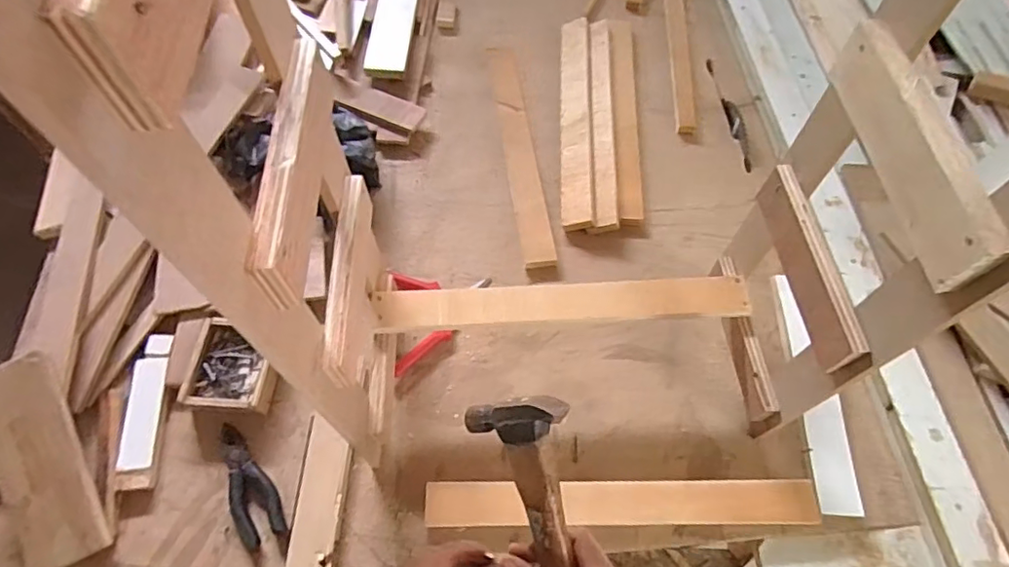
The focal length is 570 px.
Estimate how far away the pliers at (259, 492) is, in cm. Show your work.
Edges: (225, 422), (258, 553)
True size parallel to the image plane ≈ 15.0 cm
Size in pixels = sqrt((258 - 225)^2 + (553 - 422)^2) = 135 px
Distance from the camera = focal length * true size / size in pixels = 570 * 15.0 / 135 = 63.3 cm
